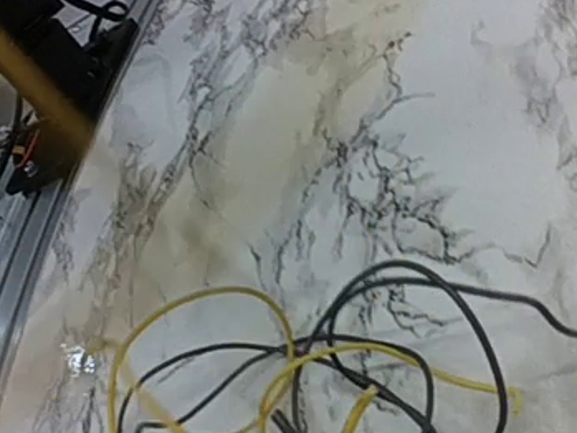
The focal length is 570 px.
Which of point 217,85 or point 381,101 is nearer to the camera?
point 381,101

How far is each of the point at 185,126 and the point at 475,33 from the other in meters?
0.171

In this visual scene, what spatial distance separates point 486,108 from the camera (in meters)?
0.223

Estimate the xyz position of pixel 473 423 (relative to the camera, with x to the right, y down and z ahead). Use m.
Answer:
(0.052, 0.059, 0.148)

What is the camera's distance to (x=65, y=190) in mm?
359

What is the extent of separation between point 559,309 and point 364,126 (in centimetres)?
12.7

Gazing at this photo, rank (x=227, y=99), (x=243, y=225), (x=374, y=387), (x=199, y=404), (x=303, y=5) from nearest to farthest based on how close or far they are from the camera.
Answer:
1. (x=374, y=387)
2. (x=199, y=404)
3. (x=243, y=225)
4. (x=227, y=99)
5. (x=303, y=5)

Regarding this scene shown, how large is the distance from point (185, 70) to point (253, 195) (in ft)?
0.535

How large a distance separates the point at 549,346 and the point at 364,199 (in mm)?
97

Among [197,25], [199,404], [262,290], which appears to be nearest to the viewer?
[199,404]

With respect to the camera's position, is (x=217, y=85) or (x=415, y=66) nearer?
(x=415, y=66)

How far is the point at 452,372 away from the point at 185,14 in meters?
0.388

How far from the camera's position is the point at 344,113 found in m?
0.264

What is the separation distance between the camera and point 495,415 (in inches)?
5.78

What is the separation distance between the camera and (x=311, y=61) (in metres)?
0.308

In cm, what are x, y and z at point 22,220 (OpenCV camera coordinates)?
(-18.5, 0.2, 36.7)

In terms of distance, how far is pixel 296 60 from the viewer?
0.317m

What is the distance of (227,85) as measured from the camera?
33.7cm

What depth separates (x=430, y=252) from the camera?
19.3 centimetres

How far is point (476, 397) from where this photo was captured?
0.501 feet

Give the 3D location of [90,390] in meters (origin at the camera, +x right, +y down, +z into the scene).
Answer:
(-0.087, 0.075, 0.232)

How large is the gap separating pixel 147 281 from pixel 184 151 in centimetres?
8.6

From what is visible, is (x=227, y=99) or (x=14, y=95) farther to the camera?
(x=14, y=95)
